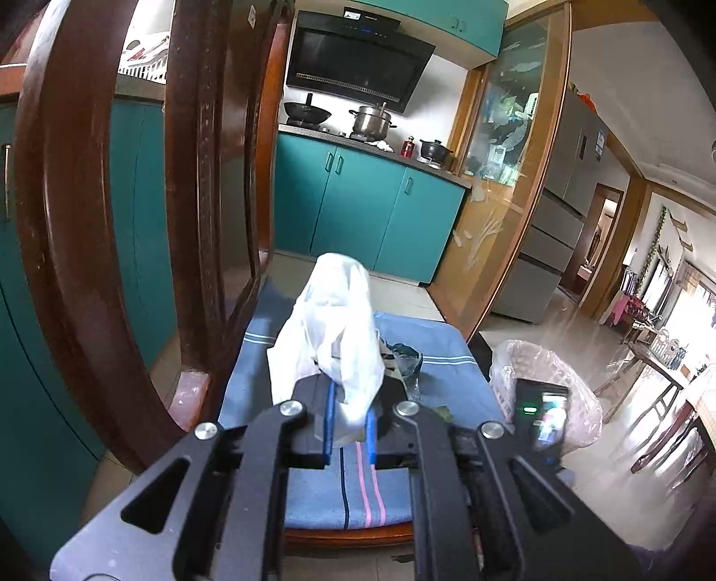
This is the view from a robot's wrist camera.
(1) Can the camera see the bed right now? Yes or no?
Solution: no
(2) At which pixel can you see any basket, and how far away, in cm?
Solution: (546, 371), 47.9 centimeters
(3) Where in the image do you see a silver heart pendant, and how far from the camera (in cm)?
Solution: not in frame
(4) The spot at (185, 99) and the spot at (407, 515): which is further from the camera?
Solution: the spot at (407, 515)
